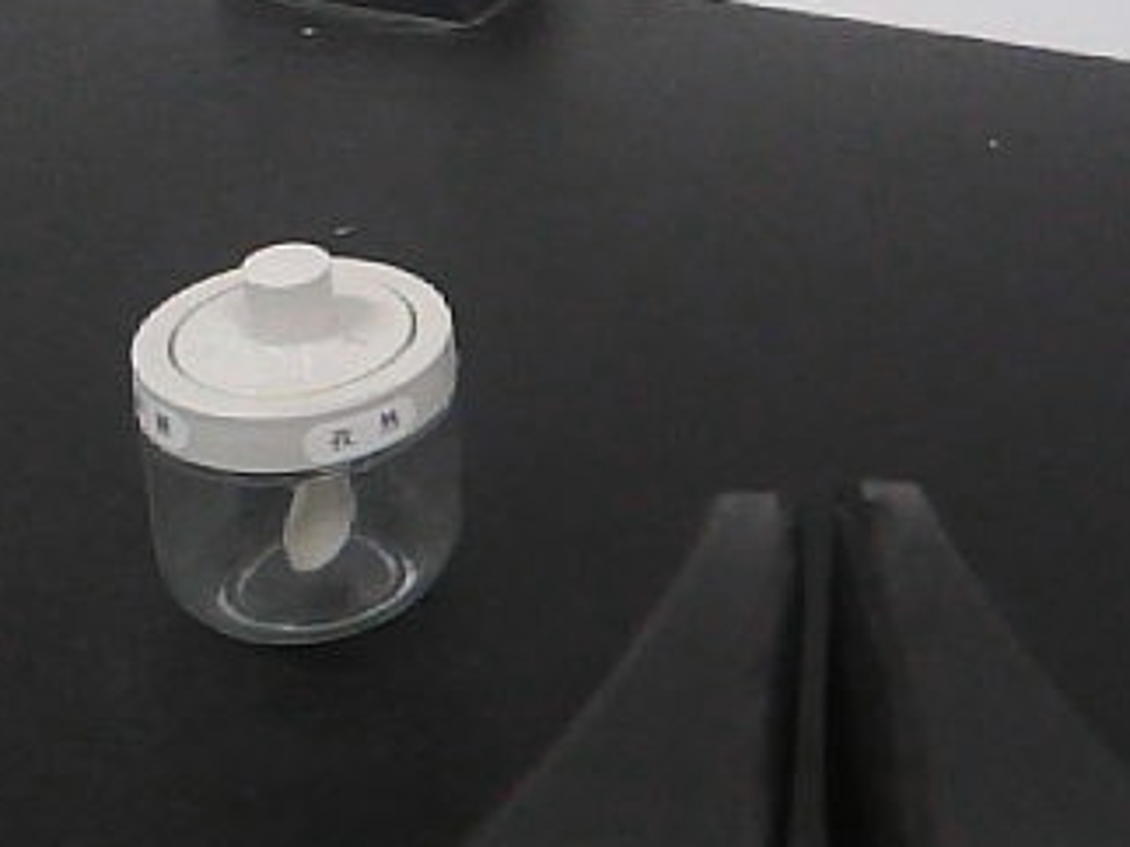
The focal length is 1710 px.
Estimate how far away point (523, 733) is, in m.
0.430
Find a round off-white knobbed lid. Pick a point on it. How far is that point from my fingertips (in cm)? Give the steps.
Where the fingertips would meet: at (805, 606), depth: about 12.0 cm
Round off-white knobbed lid: at (299, 362), depth: about 42.8 cm
Forward = object depth - fingertip depth = 42.8 - 12.0 = 30.8 cm
Right of the fingertips: about -12.6 cm
Down from the fingertips: about 1.6 cm
Straight-line distance = sqrt(forward^2 + right^2 + down^2) = sqrt(30.8^2 + (-12.6)^2 + 1.6^2) = 33.3 cm
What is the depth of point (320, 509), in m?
0.424
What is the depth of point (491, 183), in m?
0.710
